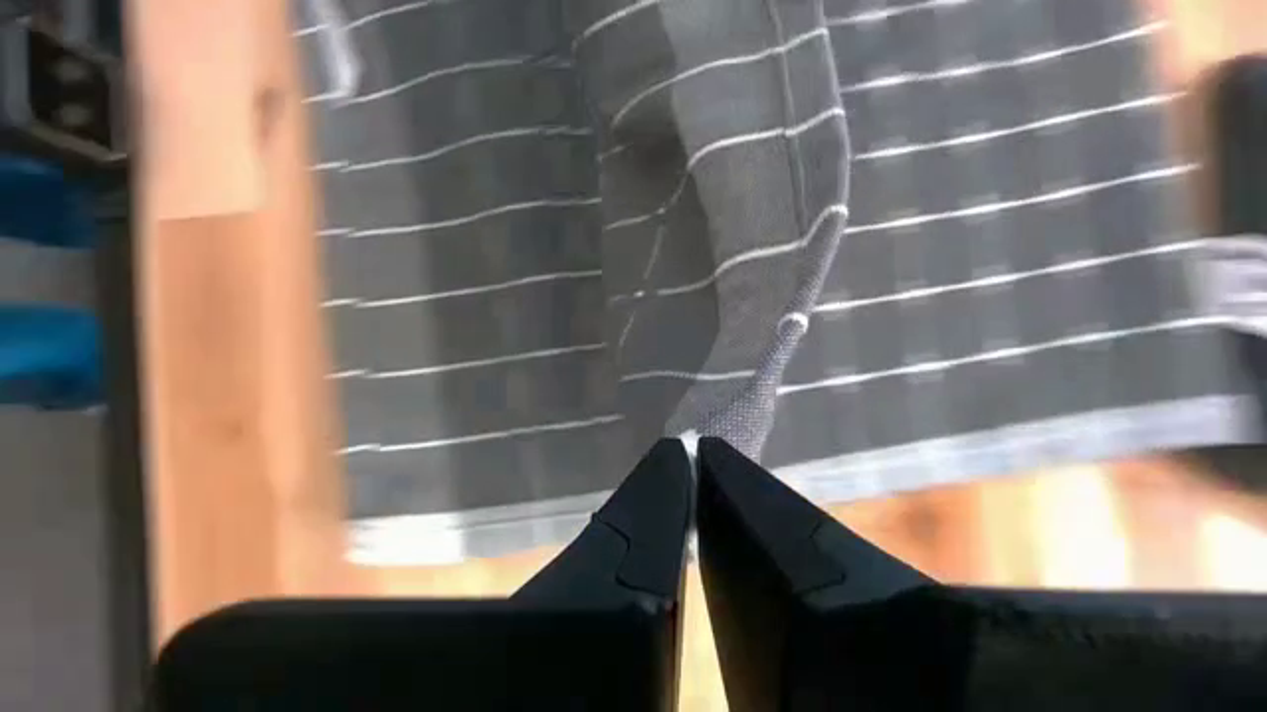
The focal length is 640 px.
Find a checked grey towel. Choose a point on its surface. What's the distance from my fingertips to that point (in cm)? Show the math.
Where the fingertips would meet: at (695, 466), depth ≈ 10.9 cm
Checked grey towel: at (680, 289), depth ≈ 26.0 cm
Forward = object depth - fingertip depth = 26.0 - 10.9 = 15.1 cm
Right of the fingertips ≈ 0.8 cm
Down from the fingertips ≈ -4.6 cm
Total distance = √(forward² + right² + down²) = √(15.1² + 0.8² + (-4.6)²) = 15.8 cm
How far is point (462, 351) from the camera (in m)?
0.271
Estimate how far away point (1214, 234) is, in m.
0.271
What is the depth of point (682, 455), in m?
0.094
